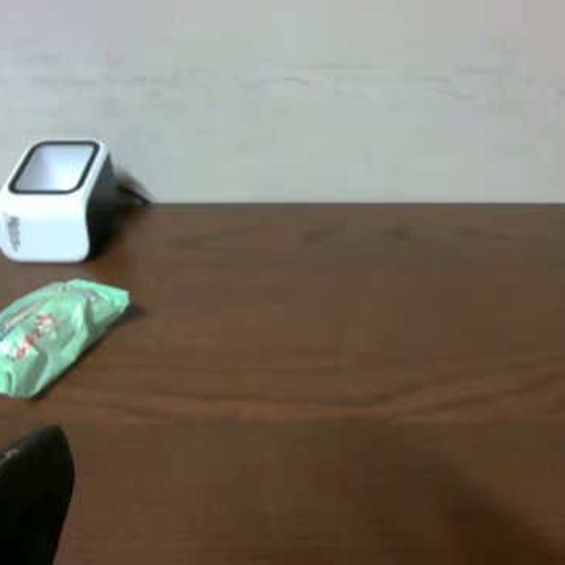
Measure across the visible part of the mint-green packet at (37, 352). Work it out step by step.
Real size: about 5.9 cm
Endpoints: (3, 312), (57, 376)
Size in pixels = sqrt((57 - 3)^2 + (376 - 312)^2) = 84 px
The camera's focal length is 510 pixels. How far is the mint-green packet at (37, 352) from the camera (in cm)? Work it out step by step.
Depth = focal length * real size / size in pixels = 510 * 5.9 / 84 = 35.8 cm
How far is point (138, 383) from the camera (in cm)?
34.5
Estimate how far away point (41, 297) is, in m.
0.367
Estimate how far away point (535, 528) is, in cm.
25.4
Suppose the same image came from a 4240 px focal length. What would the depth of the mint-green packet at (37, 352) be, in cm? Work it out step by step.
Depth = focal length * real size / size in pixels = 4240 * 5.9 / 84 = 297.8 cm
